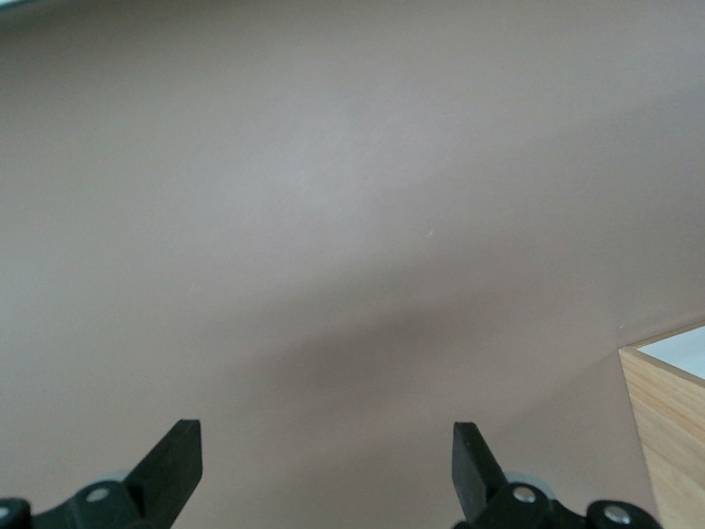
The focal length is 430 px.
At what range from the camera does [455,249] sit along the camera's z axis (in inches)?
19.06

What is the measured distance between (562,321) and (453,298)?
5.29 inches

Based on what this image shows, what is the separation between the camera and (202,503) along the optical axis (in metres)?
0.509

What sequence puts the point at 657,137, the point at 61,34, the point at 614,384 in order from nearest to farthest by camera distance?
1. the point at 61,34
2. the point at 657,137
3. the point at 614,384

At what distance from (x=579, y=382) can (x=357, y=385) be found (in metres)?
0.268

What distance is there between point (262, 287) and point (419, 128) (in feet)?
0.808

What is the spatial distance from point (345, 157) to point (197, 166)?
16.0 centimetres

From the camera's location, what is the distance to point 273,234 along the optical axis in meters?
0.473

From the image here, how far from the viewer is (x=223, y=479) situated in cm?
50.6

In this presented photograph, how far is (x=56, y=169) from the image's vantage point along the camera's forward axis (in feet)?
1.491

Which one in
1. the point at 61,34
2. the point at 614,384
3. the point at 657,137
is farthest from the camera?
the point at 614,384

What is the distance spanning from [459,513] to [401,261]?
0.320 meters

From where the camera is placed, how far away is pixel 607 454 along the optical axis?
1.719ft

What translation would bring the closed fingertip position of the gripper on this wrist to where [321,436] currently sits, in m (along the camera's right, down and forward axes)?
(-0.031, 0.137, 0.341)

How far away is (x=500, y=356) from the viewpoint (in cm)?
50.2

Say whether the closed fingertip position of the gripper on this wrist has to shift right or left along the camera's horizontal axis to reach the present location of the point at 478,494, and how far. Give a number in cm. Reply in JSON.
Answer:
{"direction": "right", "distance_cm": 4.4}

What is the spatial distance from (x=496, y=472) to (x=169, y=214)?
1.445 ft

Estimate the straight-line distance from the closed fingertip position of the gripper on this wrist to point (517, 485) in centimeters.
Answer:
7.6

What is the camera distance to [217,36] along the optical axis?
1.461 ft

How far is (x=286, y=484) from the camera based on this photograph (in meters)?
0.511

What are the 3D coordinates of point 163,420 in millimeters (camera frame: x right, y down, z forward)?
(-224, 176, 494)

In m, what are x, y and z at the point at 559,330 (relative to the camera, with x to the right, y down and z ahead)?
(0.240, 0.072, 0.501)

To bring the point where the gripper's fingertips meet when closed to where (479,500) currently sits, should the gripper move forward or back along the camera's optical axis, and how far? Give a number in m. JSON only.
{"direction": "back", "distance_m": 0.048}

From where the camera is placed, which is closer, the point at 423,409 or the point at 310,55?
the point at 310,55

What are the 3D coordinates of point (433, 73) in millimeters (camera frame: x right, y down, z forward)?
(84, -212, 460)

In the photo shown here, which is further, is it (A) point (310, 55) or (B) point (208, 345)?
(B) point (208, 345)
